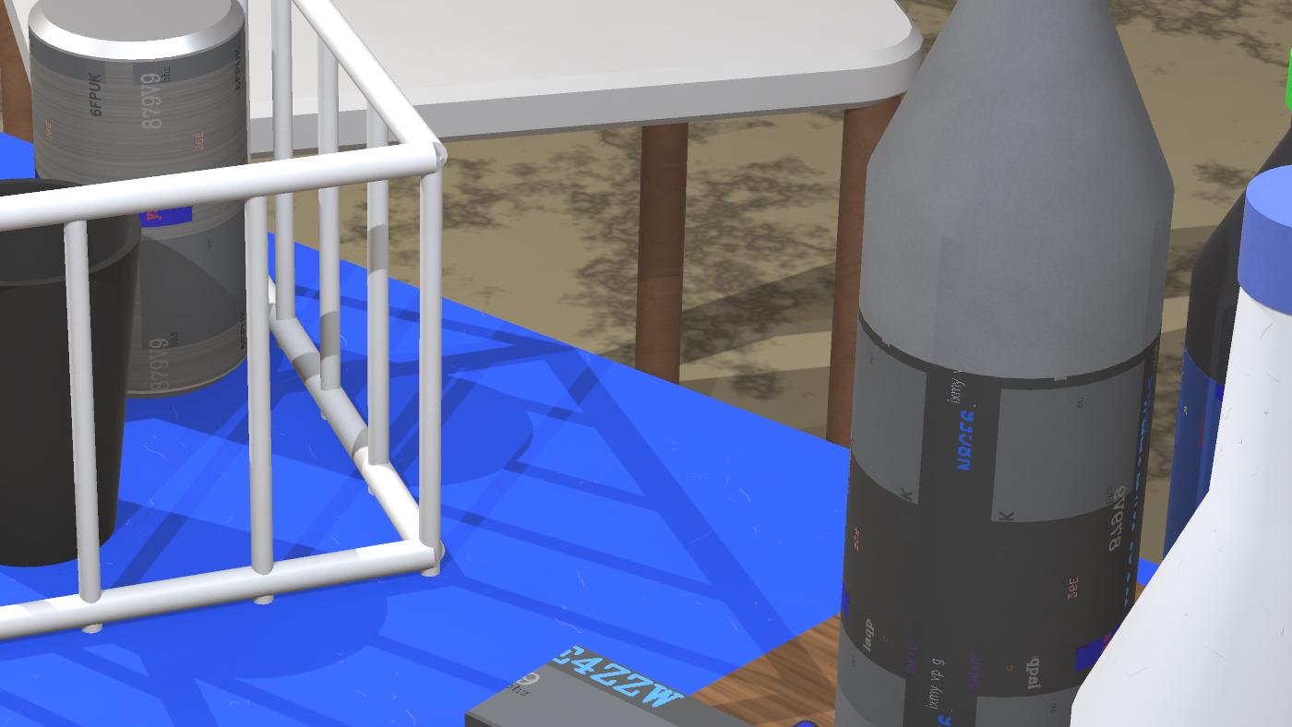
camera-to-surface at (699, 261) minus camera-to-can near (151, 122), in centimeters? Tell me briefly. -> by 161 centimetres
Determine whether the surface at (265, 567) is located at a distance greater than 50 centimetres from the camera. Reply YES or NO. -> YES
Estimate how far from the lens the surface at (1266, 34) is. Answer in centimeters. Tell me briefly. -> The depth is 324 centimetres.
